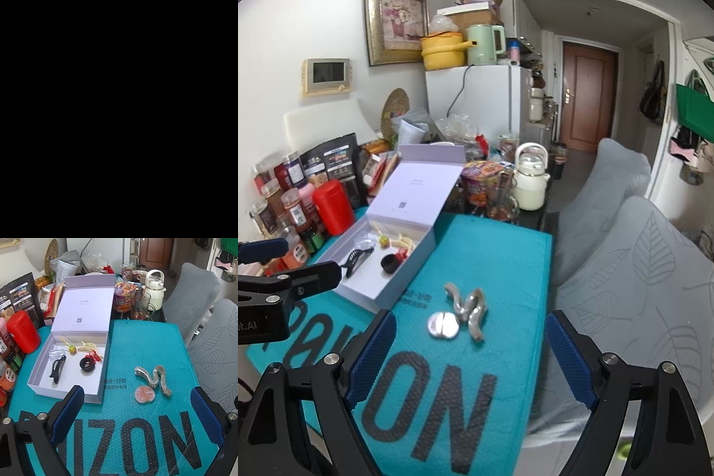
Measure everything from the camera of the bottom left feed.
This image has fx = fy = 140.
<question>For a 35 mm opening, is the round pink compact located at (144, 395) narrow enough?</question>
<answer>No.</answer>
